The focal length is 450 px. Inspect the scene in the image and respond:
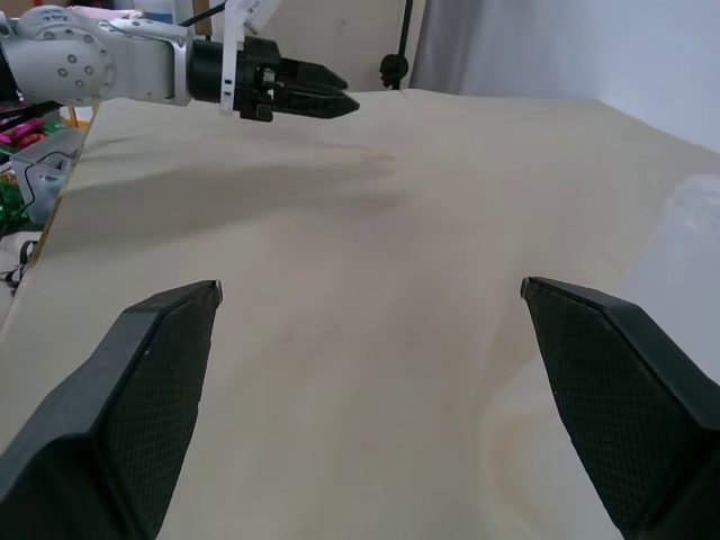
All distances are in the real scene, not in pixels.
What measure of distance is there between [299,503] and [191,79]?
0.303m

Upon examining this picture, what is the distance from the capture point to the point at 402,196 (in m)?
0.401

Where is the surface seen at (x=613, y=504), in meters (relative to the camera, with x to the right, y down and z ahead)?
(0.042, 0.038, 0.070)

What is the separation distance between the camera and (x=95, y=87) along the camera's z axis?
1.025 feet

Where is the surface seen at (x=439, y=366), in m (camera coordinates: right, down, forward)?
(0.046, 0.052, 0.239)

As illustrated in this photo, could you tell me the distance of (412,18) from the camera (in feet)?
3.224

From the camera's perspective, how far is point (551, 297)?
0.302ft

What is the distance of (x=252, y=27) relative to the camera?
32.7 cm

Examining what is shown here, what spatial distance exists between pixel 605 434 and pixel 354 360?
0.171 m

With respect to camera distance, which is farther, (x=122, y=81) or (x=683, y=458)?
(x=122, y=81)

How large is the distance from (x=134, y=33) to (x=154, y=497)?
34.0 cm

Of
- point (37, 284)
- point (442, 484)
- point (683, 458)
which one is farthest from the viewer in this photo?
point (37, 284)

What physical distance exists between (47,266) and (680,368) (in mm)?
316

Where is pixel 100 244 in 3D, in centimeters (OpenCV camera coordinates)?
(-17.0, -1.6, 29.8)

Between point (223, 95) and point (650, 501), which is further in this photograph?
point (223, 95)

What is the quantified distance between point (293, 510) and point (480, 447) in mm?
88

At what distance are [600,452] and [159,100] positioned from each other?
36.9 cm

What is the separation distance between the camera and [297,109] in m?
0.358

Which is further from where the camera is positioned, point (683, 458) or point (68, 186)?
point (68, 186)

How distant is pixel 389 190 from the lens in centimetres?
40.9

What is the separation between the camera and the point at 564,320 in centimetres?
8.7

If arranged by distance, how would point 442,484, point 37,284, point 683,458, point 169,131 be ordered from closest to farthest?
1. point 683,458
2. point 442,484
3. point 37,284
4. point 169,131

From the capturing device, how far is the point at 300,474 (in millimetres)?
182
